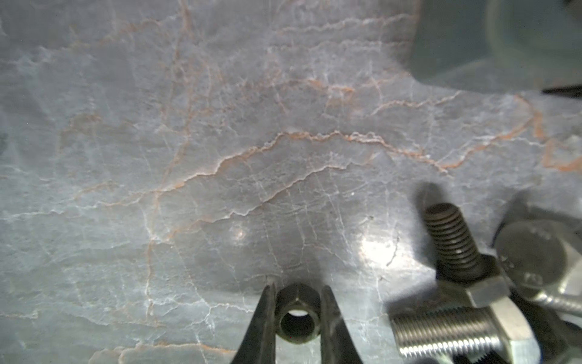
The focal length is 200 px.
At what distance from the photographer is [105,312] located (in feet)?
0.351

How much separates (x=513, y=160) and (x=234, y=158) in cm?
11.1

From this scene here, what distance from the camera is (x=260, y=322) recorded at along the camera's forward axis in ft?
0.233

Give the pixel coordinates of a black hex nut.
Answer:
(299, 315)

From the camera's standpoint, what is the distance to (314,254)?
0.094 m

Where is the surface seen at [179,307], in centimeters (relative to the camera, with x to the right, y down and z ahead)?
(-6.0, 6.1, 10.4)

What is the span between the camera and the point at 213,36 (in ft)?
0.243

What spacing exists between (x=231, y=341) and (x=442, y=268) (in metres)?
0.109

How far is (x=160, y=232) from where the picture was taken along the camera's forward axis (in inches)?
3.70

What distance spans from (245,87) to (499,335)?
13.4 cm

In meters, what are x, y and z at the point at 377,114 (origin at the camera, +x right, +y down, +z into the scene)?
(0.031, -0.024, 0.078)

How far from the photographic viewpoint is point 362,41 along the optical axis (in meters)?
0.072

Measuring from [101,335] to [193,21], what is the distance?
155 millimetres

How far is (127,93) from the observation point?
80 millimetres

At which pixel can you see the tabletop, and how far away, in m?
[221,126], 0.081 m

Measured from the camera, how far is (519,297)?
8.9 cm
